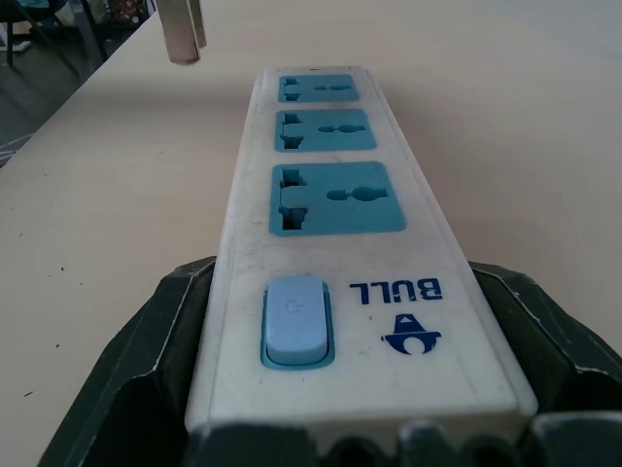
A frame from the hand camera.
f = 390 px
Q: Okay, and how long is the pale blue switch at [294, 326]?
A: approximately 1.7 centimetres
